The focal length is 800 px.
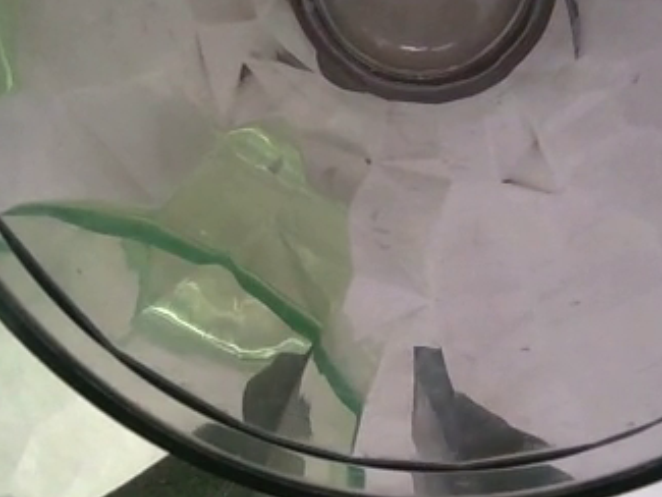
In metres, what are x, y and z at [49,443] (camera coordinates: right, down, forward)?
(-0.055, 0.038, 0.159)

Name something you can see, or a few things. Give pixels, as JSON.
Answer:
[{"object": "grey glass", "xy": [422, 157]}]

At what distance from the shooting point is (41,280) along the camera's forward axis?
66mm

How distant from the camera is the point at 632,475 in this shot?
0.07 metres

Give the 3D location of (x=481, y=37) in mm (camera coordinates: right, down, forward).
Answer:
(35, -49, 186)

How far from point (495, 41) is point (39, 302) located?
145mm

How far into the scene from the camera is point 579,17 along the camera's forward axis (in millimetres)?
177

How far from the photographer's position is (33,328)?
63mm

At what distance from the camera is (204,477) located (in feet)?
0.30

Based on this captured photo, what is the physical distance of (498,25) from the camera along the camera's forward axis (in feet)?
0.61

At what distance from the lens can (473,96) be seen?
18.7cm

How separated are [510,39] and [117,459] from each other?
12.6 cm

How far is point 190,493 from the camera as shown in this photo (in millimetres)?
85
